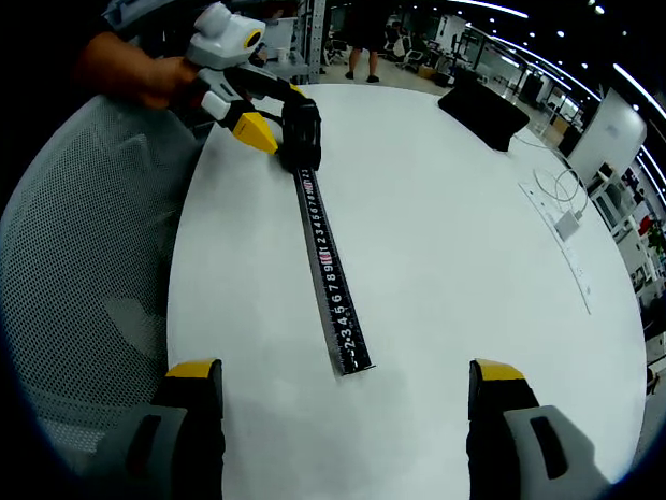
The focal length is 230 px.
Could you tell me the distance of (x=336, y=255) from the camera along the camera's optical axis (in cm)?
20.5

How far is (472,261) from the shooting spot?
8.82 inches

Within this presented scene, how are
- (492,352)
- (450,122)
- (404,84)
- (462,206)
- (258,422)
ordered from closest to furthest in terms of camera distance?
(258,422), (492,352), (462,206), (450,122), (404,84)

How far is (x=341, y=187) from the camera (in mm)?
270

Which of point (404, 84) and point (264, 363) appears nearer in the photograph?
point (264, 363)

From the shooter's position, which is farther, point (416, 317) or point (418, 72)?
point (418, 72)

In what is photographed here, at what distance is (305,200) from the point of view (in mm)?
238

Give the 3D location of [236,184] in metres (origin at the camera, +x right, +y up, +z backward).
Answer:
(-0.123, 0.085, -0.266)

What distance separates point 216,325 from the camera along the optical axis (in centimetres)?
17.3

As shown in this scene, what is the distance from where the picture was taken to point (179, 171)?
0.281m

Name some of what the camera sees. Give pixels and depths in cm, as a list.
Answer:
- blade (328, 261): 20.1 cm

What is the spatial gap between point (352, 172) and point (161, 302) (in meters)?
0.282

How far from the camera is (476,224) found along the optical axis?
256 mm

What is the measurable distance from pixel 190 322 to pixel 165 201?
18.1 cm

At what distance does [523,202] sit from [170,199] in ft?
1.896

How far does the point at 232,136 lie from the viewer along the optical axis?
33.6 cm

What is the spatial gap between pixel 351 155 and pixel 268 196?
13.8cm

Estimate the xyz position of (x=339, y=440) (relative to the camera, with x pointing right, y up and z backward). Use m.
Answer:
(0.004, -0.145, -0.130)
